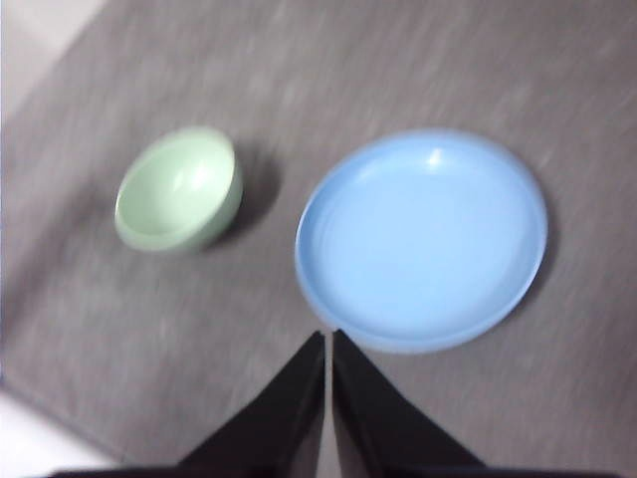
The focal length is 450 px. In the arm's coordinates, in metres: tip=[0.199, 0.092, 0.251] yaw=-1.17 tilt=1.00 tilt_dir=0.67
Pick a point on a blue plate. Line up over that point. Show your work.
Blue plate: at (422, 239)
Going straight down, the gripper lands at: (456, 458)
Offset right in the image ≈ -0.002 m
Offset up in the image ≈ 0.168 m
Image right, in the arm's axes = (cos(yaw), sin(yaw)) = (cos(-1.17), sin(-1.17)) = (0.390, -0.921)
Image up, in the arm's axes = (-sin(yaw), cos(yaw)) = (0.921, 0.390)
Move = offset right · image right + offset up · image up = -0.002 · (0.390, -0.921) + 0.168 · (0.921, 0.390) = (0.154, 0.067) m
Target = tip + move = (0.199, 0.092) + (0.154, 0.067) = (0.353, 0.159) m
Length of the move = √(0.154² + 0.067²) = 0.168 m
Lined up before the move (within 0.02 m)? 0.168 ≥ 0.02, so no
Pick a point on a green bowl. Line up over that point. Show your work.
Green bowl: at (179, 189)
Going straight down, the gripper lands at: (456, 458)
Offset right in the image ≈ -0.259 m
Offset up in the image ≈ 0.278 m
Image right, in the arm's axes = (cos(yaw), sin(yaw)) = (cos(-1.17), sin(-1.17)) = (0.390, -0.921)
Image up, in the arm's axes = (-sin(yaw), cos(yaw)) = (0.921, 0.390)
Move = offset right · image right + offset up · image up = -0.259 · (0.390, -0.921) + 0.278 · (0.921, 0.390) = (0.155, 0.347) m
Target = tip + move = (0.199, 0.092) + (0.155, 0.347) = (0.354, 0.439) m
Length of the move = √(0.155² + 0.347²) = 0.380 m
Lined up before the move (within 0.02 m)? 0.380 ≥ 0.02, so no
